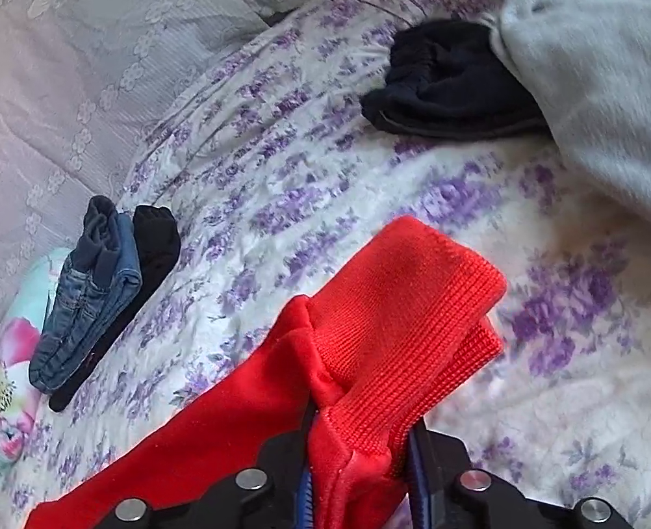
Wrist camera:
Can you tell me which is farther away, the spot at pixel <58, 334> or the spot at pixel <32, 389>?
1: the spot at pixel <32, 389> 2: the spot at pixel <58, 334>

1: the spot at pixel <32, 389>

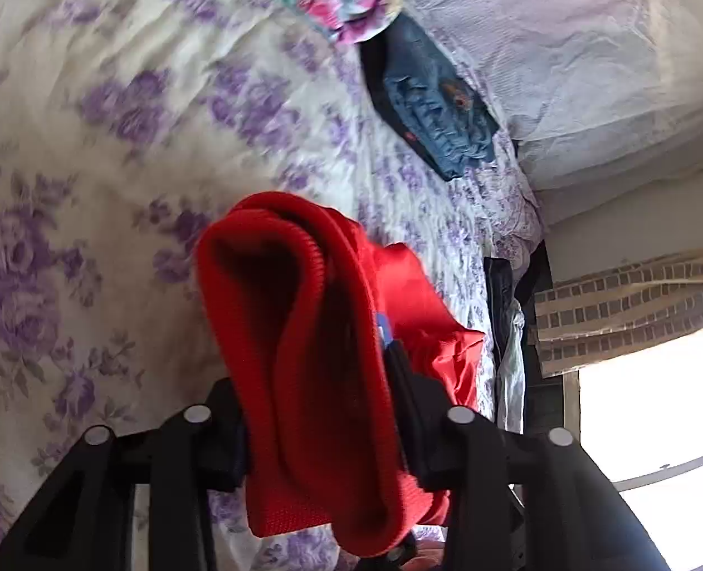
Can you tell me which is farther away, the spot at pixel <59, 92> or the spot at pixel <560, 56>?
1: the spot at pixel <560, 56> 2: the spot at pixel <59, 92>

1: the spot at pixel <560, 56>

